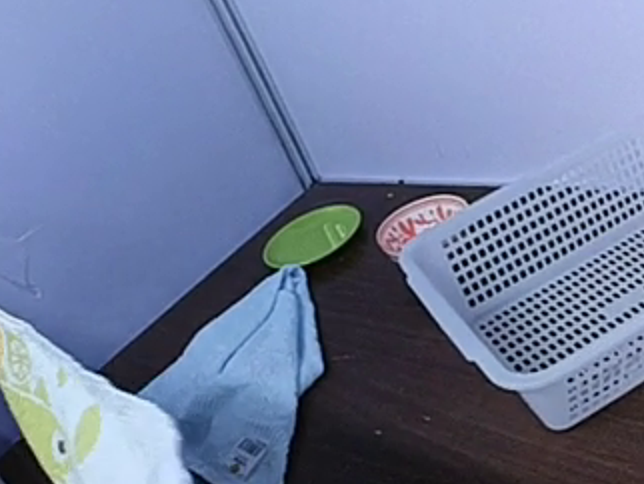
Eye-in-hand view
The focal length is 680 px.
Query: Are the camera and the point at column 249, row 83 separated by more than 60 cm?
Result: yes
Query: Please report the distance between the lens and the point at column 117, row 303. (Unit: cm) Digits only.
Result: 101.3
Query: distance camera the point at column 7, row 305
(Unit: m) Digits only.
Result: 0.890
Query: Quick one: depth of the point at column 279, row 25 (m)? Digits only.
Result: 1.055
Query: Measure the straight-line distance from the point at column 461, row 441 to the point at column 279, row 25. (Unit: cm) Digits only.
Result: 74.2
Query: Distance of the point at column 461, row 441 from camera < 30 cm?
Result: no
